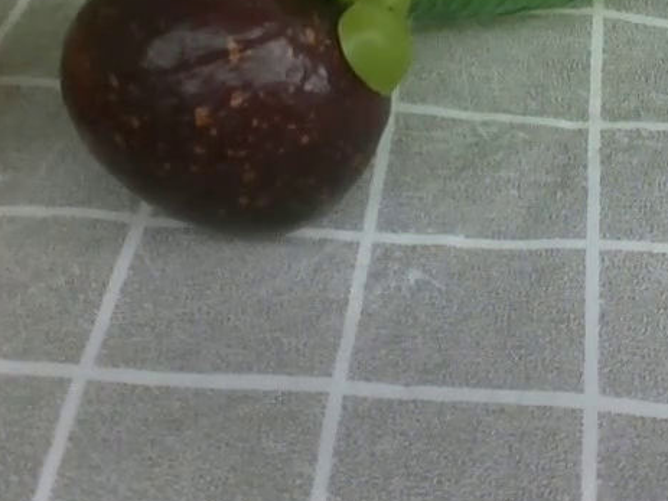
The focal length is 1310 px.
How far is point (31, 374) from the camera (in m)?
0.256
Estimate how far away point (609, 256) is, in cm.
28.3
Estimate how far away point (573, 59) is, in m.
0.329
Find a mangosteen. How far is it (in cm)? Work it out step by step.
Location: (234, 68)
Edge pixels: (61, 66), (407, 66)
Size in pixels = 407 - 61 = 346 px
True size ~ 6.7 cm
Distance from the camera = focal length * true size / size in pixels = 1310 * 6.7 / 346 = 25.4 cm
